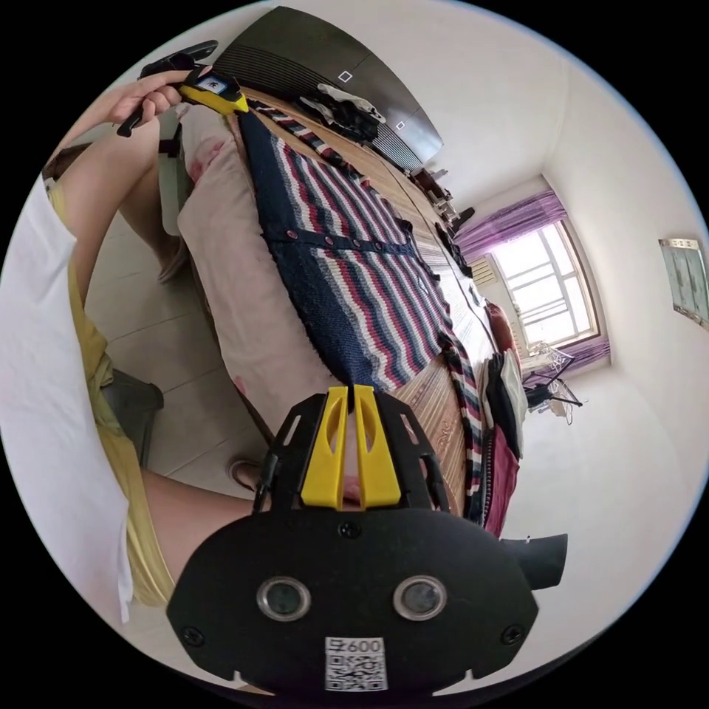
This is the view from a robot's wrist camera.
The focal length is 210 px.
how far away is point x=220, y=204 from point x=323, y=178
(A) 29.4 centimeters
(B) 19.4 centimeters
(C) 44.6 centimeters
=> (A) 29.4 centimeters
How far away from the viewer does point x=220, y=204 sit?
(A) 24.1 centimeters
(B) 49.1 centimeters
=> (A) 24.1 centimeters
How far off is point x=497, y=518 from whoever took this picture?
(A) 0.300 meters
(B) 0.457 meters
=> (B) 0.457 meters
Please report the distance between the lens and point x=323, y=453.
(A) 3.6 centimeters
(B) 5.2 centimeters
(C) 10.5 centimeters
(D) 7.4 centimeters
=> (D) 7.4 centimeters
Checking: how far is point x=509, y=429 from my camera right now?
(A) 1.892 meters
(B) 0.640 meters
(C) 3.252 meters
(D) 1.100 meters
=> (B) 0.640 meters
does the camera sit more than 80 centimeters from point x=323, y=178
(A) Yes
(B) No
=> (B) No
